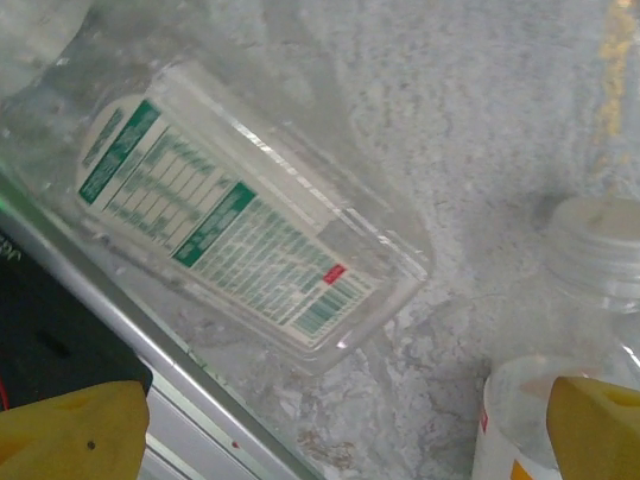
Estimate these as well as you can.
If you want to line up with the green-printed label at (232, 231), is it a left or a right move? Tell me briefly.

That's left.

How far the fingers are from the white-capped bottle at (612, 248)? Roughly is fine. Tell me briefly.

Approximately 10 cm.

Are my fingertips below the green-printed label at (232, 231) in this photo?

Yes.

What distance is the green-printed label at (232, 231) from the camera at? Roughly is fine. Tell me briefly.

11 cm from the camera.

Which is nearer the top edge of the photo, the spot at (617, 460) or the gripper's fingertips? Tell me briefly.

The gripper's fingertips are nearer the top of the photo than the spot at (617, 460).

